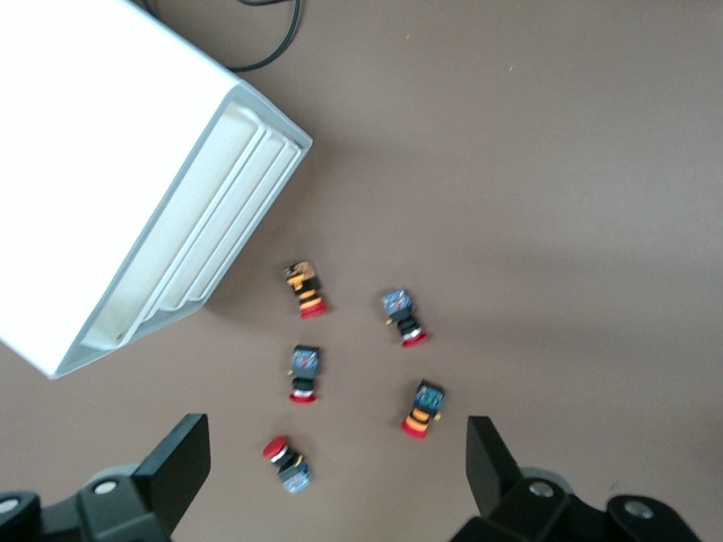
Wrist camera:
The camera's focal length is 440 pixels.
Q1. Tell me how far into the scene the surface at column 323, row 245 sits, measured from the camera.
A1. 61.1 centimetres

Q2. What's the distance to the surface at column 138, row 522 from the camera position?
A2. 9.0 centimetres

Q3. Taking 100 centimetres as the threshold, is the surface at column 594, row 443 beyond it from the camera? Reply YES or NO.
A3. NO

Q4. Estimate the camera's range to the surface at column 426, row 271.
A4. 60.6 centimetres

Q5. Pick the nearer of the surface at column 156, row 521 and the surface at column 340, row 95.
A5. the surface at column 156, row 521

